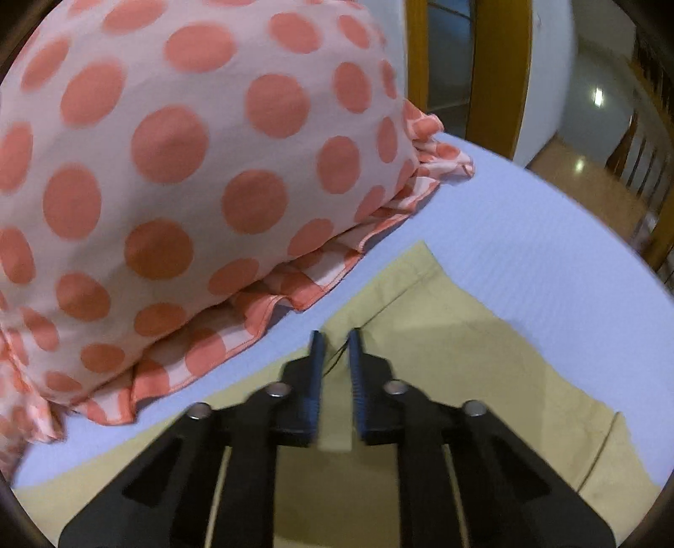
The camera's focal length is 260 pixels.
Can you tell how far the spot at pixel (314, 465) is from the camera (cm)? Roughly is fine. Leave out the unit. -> 9
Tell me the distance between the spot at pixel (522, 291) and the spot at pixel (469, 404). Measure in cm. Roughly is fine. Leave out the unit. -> 11
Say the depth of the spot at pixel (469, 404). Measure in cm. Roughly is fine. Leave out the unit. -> 7
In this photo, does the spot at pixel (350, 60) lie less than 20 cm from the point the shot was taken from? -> yes
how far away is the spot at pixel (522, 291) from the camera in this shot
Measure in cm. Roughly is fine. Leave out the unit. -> 13
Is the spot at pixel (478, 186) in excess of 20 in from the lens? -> no
